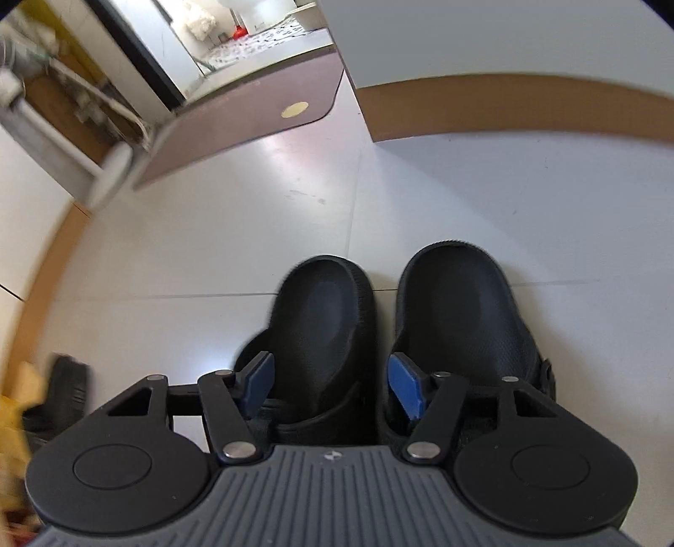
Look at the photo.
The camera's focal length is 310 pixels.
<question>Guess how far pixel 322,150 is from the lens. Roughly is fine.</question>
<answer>43 centimetres</answer>
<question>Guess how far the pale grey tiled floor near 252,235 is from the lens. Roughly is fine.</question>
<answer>40 centimetres</answer>
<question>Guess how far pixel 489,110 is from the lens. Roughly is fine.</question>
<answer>31 centimetres</answer>
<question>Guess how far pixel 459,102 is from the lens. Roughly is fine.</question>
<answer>32 centimetres</answer>
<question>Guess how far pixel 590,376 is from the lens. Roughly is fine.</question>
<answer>18 centimetres</answer>
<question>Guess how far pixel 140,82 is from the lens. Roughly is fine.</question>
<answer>73 centimetres</answer>
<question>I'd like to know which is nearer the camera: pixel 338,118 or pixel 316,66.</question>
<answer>pixel 338,118</answer>
